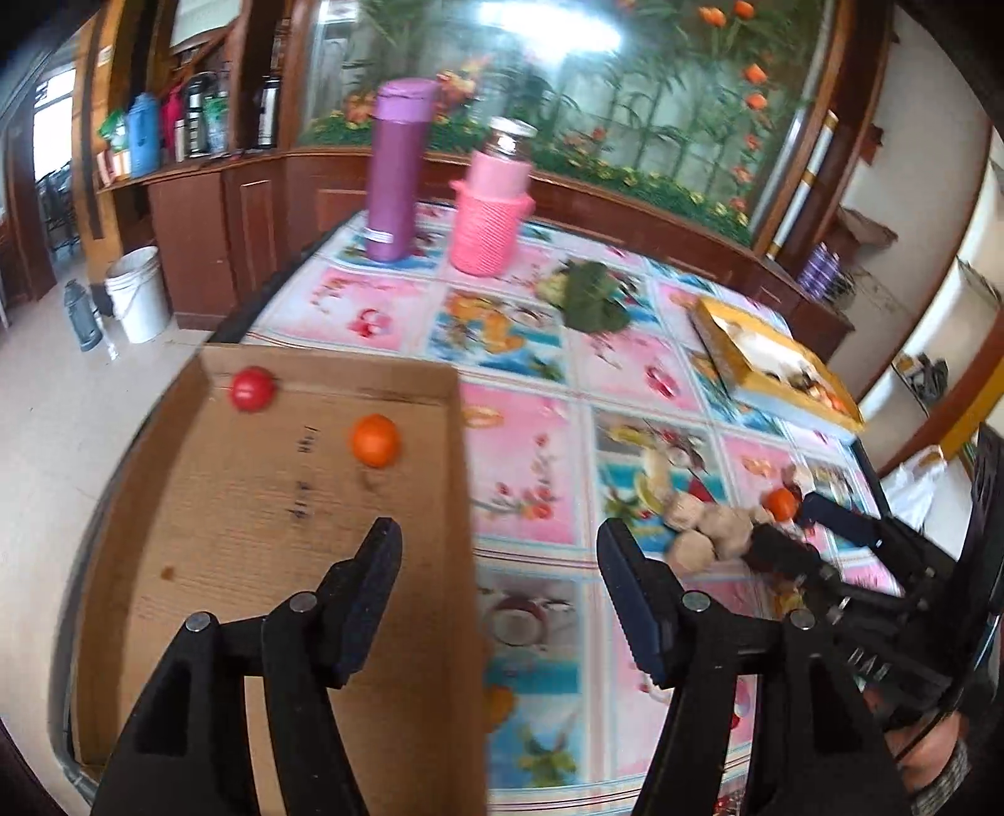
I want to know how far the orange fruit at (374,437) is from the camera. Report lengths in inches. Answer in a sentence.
Relative to the camera, the orange fruit at (374,437) sits at a depth of 8.7 inches.
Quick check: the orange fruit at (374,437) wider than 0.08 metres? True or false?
false
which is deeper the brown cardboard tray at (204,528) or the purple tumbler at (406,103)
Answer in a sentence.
Comparing the purple tumbler at (406,103) and the brown cardboard tray at (204,528), the more distant object is the purple tumbler.
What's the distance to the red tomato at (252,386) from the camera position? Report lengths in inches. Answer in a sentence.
The distance from the camera to the red tomato at (252,386) is 8.9 inches.
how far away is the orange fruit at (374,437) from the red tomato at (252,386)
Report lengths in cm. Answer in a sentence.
The actual distance between the red tomato at (252,386) and the orange fruit at (374,437) is close to 10.2 centimetres.
